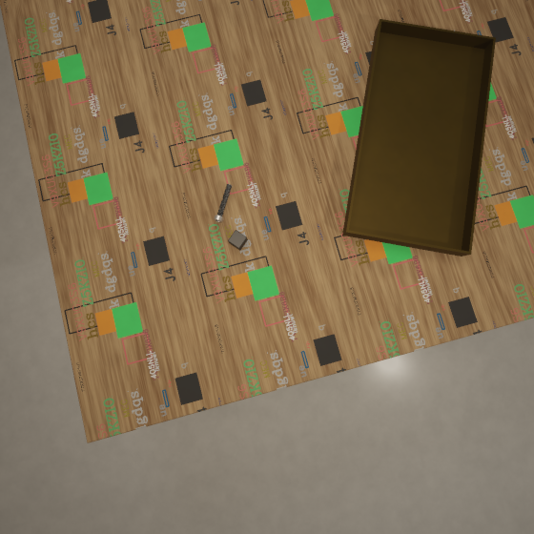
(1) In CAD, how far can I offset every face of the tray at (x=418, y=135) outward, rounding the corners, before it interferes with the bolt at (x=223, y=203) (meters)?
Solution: 0.199
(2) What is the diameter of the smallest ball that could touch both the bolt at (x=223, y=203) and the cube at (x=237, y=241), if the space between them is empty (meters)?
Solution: 0.029
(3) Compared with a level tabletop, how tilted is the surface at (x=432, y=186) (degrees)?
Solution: 0
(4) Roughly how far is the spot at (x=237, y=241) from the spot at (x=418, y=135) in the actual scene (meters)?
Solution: 0.364
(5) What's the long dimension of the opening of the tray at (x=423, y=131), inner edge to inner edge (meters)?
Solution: 0.377
